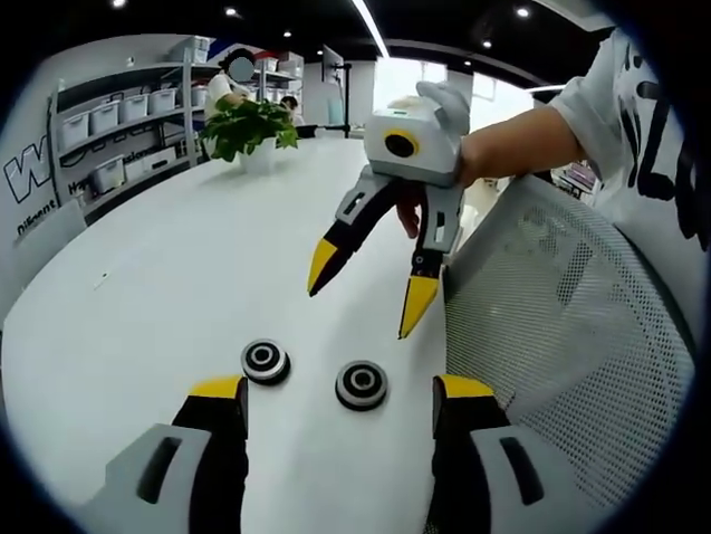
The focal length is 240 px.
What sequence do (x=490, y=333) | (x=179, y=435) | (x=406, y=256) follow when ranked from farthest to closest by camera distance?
(x=406, y=256) → (x=490, y=333) → (x=179, y=435)

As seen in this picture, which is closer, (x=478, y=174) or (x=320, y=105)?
(x=478, y=174)

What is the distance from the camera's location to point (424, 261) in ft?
0.578

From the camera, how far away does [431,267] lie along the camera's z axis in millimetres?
175

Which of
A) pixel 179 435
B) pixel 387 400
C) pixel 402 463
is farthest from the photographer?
pixel 387 400

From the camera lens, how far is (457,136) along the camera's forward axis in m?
0.155

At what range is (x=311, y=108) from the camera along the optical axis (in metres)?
3.996

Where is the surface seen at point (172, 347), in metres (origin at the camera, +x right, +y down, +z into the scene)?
(-0.202, 0.089, 0.192)

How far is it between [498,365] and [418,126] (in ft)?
0.742

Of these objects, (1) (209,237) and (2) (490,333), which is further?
(1) (209,237)

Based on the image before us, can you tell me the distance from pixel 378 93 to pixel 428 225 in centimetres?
552.5

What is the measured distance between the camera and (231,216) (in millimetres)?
458

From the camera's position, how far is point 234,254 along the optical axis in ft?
1.121

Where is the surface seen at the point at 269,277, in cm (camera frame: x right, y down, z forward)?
(-11.5, 1.4, 30.2)

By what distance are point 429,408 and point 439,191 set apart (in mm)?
187

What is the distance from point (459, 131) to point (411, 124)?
0.043m

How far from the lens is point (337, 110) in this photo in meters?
1.773

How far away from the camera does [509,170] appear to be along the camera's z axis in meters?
0.231

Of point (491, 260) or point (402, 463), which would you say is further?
point (491, 260)

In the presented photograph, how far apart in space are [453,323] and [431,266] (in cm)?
15.6

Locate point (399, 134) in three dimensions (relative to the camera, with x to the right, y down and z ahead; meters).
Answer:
(0.031, -0.093, 0.146)

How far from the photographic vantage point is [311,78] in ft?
12.539

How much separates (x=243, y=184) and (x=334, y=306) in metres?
0.572
